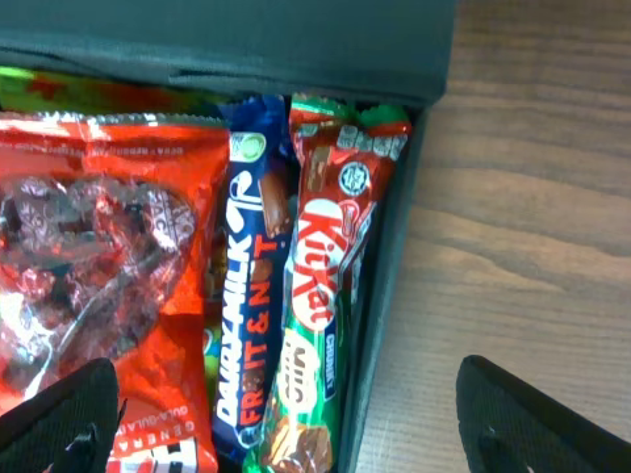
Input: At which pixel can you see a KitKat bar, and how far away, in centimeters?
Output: <325, 264>, 13 centimeters
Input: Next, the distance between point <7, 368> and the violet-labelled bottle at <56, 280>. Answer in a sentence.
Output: I'd need a view that shows the violet-labelled bottle, and this one doesn't.
